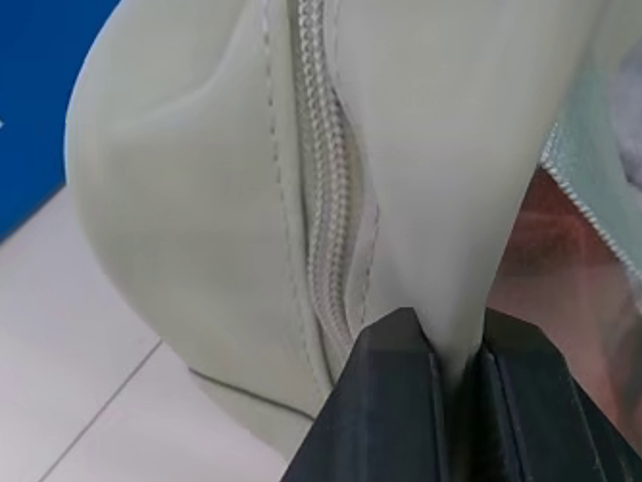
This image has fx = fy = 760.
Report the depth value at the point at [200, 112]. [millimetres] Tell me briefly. The point at [200, 112] is at a depth of 110 mm.
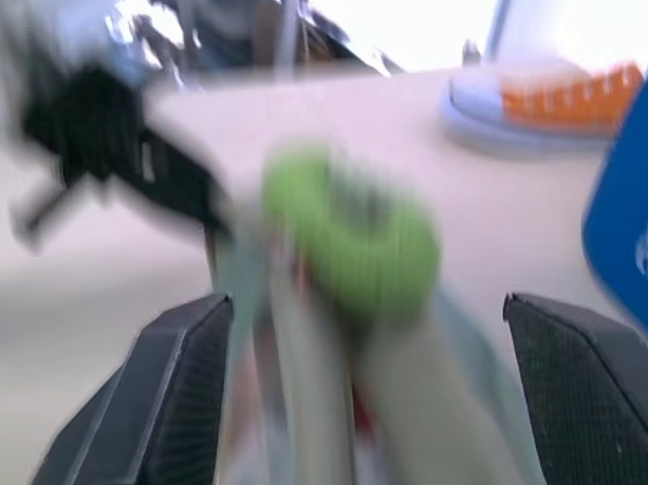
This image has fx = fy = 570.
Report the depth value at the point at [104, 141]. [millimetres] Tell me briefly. The point at [104, 141] is at a depth of 249 mm.
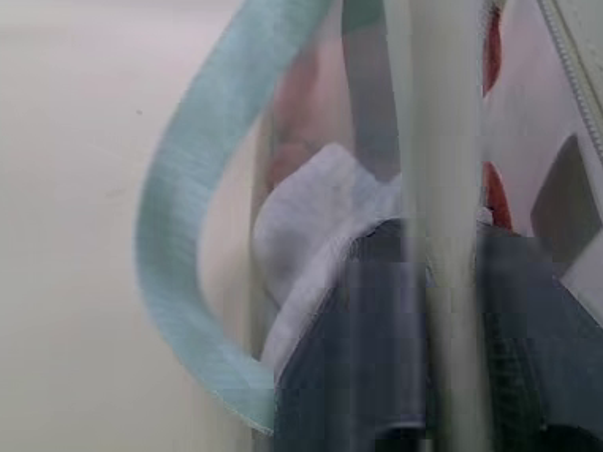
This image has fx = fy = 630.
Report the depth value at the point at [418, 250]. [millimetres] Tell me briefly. The point at [418, 250] is at a depth of 76 mm.
